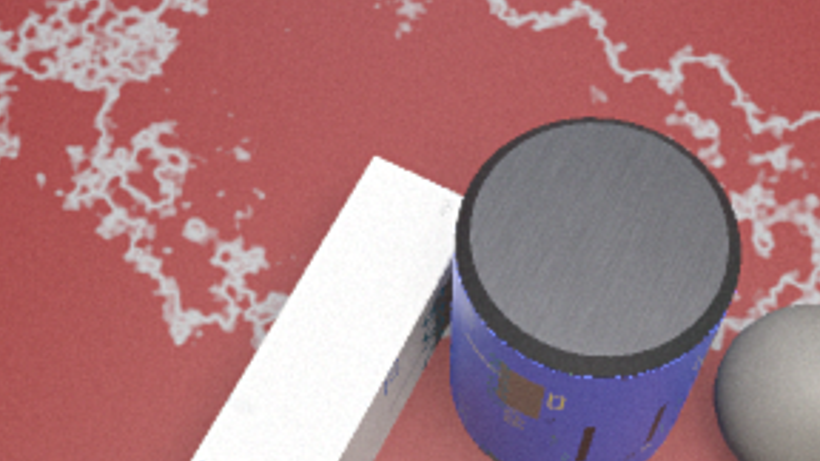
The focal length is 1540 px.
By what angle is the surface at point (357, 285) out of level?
approx. 0°

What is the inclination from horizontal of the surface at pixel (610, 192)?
approx. 0°

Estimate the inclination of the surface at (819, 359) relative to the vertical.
approx. 82°

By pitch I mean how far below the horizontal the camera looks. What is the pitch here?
approx. 65°

